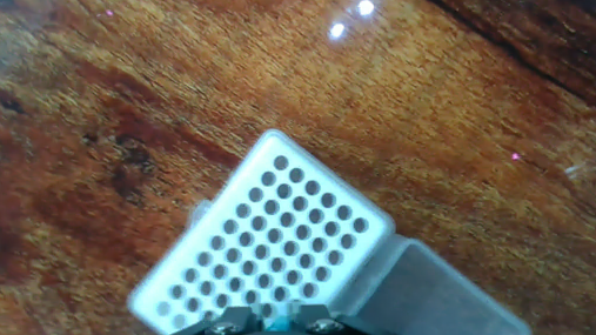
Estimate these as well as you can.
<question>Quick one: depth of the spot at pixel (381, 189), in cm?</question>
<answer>33.1 cm</answer>
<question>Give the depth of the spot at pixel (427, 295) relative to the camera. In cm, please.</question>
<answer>32.5 cm</answer>
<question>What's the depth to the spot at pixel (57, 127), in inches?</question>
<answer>13.1 in</answer>
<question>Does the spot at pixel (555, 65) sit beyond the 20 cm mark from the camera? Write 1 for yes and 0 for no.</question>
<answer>1</answer>
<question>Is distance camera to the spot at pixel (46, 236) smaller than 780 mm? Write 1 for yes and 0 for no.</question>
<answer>1</answer>
